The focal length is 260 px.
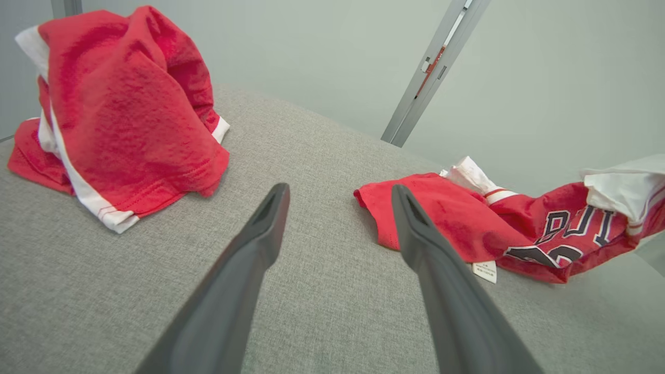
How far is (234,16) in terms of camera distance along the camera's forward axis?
0.664m

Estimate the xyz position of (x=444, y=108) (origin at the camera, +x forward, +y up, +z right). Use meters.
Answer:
(0.710, 0.199, 0.316)

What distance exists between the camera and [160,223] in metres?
0.191

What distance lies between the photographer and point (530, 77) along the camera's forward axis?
631 mm

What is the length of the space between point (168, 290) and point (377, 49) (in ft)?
2.234

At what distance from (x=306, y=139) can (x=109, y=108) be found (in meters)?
0.221

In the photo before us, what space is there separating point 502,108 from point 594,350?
0.613 metres

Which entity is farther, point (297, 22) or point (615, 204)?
point (297, 22)

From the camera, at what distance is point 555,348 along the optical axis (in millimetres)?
222

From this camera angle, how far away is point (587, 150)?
700mm

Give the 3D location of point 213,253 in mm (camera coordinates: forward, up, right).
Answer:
(188, -55, -88)

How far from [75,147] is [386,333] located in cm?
25.5

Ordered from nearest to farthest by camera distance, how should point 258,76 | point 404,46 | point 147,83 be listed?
1. point 147,83
2. point 404,46
3. point 258,76

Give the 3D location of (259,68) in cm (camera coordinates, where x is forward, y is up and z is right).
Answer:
(72.9, 32.0, -20.9)

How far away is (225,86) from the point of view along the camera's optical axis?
0.424m

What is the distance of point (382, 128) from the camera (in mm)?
768

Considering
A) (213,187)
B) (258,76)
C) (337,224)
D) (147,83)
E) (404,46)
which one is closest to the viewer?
(147,83)

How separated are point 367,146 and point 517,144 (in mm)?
578

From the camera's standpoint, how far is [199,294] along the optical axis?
62 mm

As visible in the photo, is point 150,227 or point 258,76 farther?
point 258,76

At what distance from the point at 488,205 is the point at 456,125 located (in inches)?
19.26

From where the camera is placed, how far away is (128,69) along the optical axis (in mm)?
163

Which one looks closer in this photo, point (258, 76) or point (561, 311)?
point (561, 311)
